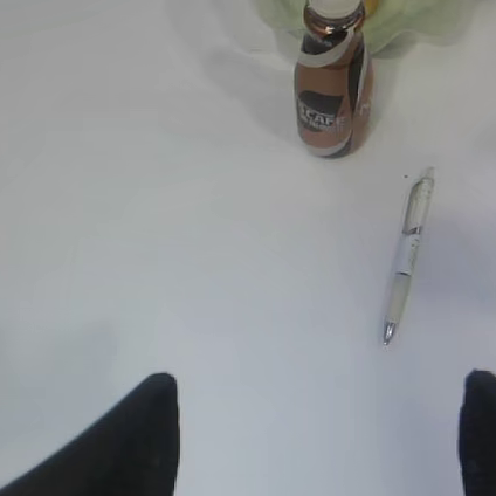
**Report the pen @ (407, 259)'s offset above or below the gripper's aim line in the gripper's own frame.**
Down by 79 mm.

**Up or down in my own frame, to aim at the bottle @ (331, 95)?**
Up.

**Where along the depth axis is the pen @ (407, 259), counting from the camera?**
About 429 mm.

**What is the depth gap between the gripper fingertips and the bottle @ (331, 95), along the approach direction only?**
About 302 mm.

